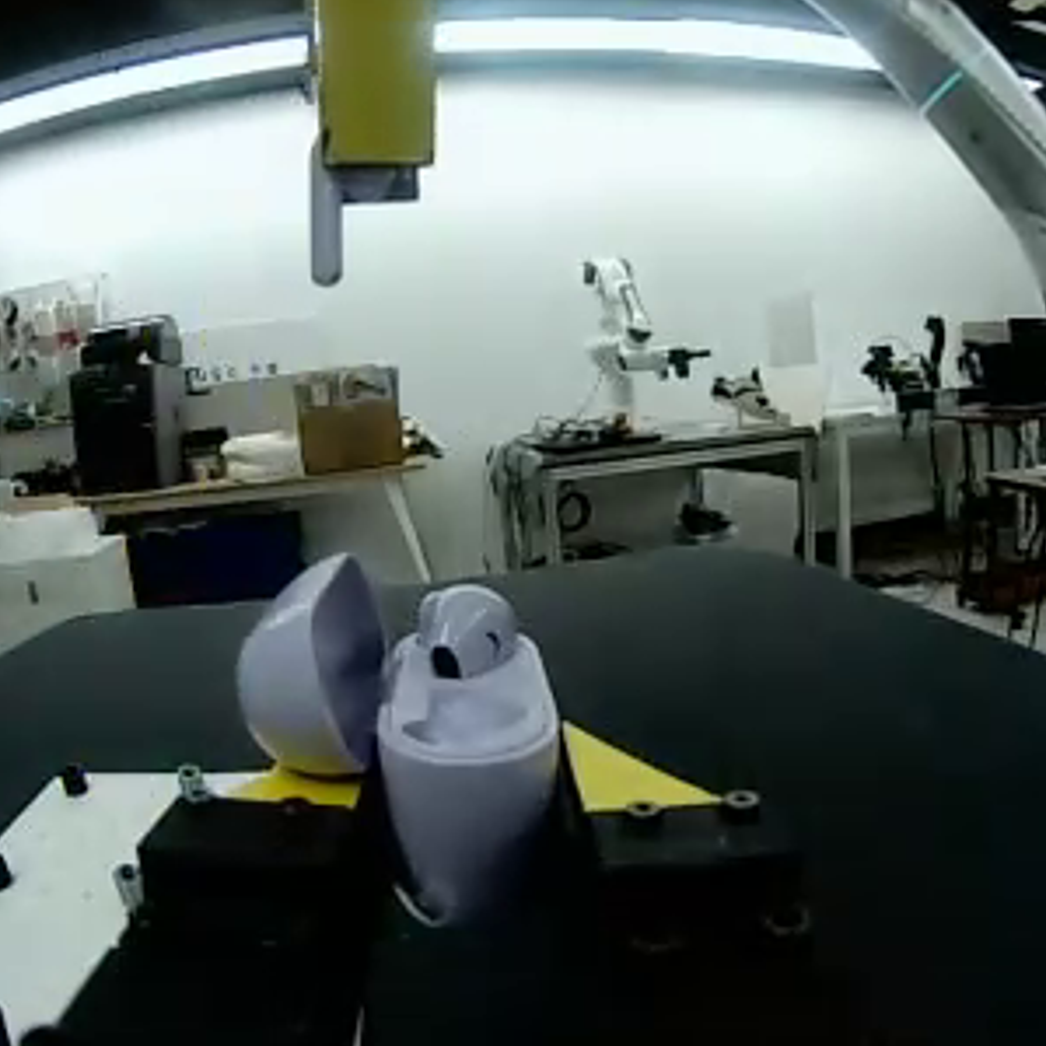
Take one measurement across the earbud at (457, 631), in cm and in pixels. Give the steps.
Actual span ≈ 1.4 cm
Edges: (421, 631), (516, 631)
Span in pixels = 516 - 421 = 95 px
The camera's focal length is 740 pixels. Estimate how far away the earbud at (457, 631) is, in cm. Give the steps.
Distance = focal length × actual span / span in pixels = 740 × 1.4 / 95 = 10.9 cm
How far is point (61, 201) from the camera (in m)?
2.95
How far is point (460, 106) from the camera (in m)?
3.07
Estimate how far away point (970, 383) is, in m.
2.91
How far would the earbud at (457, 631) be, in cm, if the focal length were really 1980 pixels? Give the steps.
Distance = focal length × actual span / span in pixels = 1980 × 1.4 / 95 = 29.2 cm
